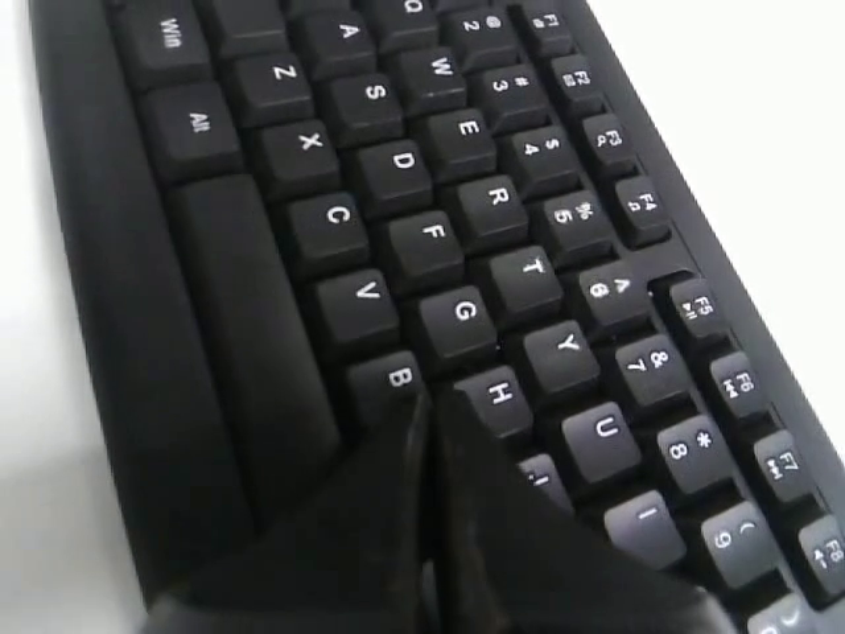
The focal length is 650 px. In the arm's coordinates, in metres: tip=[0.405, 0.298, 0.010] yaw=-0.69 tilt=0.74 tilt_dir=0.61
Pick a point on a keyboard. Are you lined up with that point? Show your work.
Keyboard: at (338, 208)
Where the gripper would land if it went straight down: (421, 475)
Error right in the picture ~ -0.019 m
Error up in the picture ~ 0.056 m
Picture right, in the arm's axes = (cos(yaw), sin(yaw)) = (cos(-0.69), sin(-0.69)) = (0.771, -0.637)
Picture up, in the arm's axes = (-sin(yaw), cos(yaw)) = (0.637, 0.771)
Move = error right * picture right + error up * picture up = -0.019 * (0.771, -0.637) + 0.056 * (0.637, 0.771) = (0.021, 0.055) m
New position = tip + move = (0.405, 0.298) + (0.021, 0.055) = (0.426, 0.353) m
Distance to move = sqrt(0.021**2 + 0.055**2) = 0.059 m
Lined up (within 0.02 m)? 0.059 >= 0.02, so no
